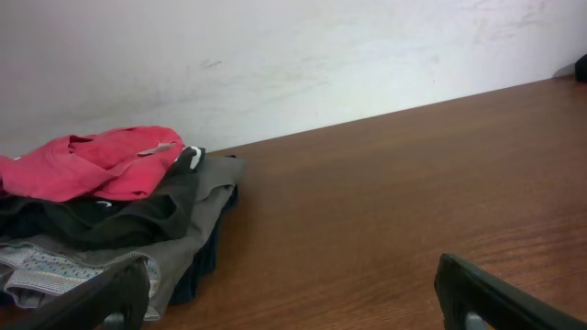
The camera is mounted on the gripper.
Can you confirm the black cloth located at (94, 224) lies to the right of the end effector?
No

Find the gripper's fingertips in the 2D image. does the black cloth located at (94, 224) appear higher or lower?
Higher

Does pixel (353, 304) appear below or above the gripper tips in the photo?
Below

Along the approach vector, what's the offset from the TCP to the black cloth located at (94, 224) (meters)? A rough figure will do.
0.16

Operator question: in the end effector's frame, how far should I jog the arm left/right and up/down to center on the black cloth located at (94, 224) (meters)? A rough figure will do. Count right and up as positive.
[-0.19, -0.11]

